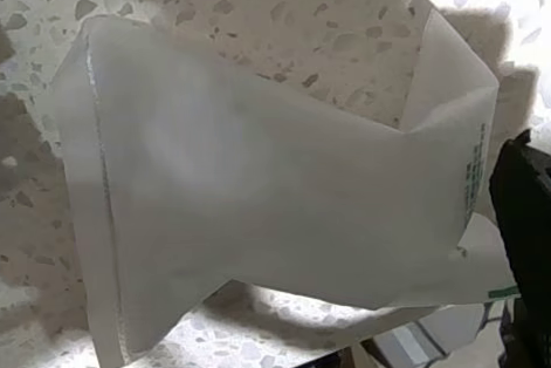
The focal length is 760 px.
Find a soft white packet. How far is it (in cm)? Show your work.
Position in the image: (261, 199)
Edges: (71, 201), (491, 128)
Apparent span = √((491 − 71)² + (201 − 128)²) = 426 px
Physical span ≈ 8.4 cm
Depth = focal length × physical span / apparent span = 760 × 8.4 / 426 = 15.0 cm
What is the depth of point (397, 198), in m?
0.152
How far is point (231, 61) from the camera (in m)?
0.145
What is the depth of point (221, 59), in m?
0.145
